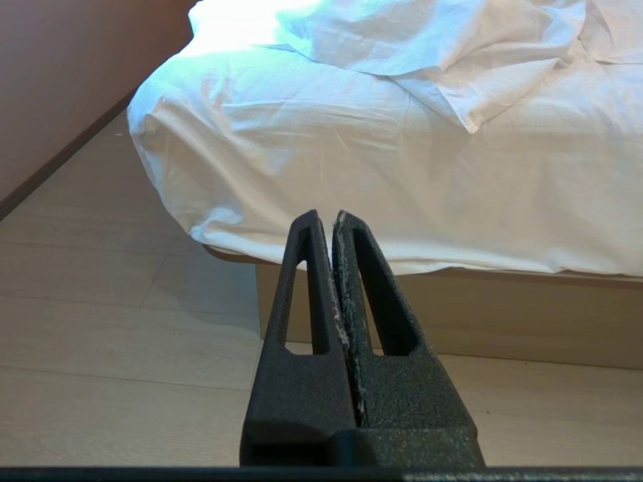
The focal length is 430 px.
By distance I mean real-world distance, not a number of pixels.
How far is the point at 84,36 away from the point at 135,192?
0.728m

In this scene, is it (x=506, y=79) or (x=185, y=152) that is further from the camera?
(x=185, y=152)

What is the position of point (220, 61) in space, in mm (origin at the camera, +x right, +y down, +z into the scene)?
(-159, -278, 668)

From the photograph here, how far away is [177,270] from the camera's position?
1.129 meters

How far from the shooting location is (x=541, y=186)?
62.3cm

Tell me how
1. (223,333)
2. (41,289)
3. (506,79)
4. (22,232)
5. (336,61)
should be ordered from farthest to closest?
(22,232), (41,289), (223,333), (336,61), (506,79)

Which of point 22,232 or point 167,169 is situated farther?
point 22,232

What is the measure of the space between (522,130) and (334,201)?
0.895 feet

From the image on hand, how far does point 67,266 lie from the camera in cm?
112.4

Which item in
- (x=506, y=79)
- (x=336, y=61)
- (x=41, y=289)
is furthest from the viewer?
(x=41, y=289)

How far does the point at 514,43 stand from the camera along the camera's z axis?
2.023ft

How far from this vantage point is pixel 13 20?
1277 millimetres

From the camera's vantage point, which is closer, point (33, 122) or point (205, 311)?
point (205, 311)

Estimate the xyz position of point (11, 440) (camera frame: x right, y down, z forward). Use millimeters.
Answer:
(-566, 363, 756)

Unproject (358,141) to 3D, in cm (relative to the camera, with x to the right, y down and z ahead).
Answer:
(5.0, -14.0, 61.7)

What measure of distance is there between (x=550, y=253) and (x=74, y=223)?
1.252m

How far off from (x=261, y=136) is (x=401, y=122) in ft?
0.651

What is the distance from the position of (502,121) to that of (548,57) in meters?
0.123

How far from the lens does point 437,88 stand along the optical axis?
56.7cm

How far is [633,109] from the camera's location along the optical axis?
58.6cm

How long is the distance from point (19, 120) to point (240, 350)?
42.14 inches

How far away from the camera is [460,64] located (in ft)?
1.952

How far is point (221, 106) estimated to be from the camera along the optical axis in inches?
24.65
